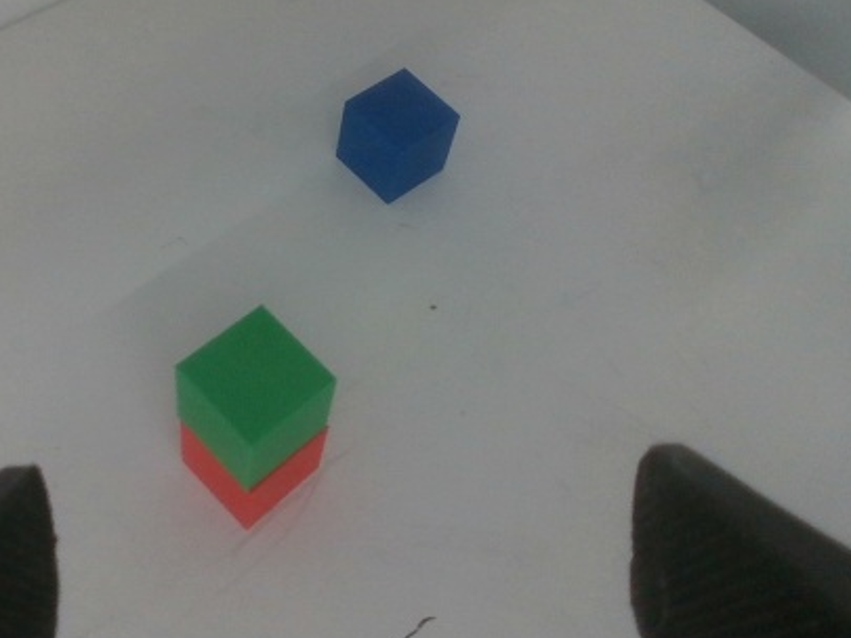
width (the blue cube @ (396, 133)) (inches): 3
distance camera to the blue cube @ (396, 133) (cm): 57
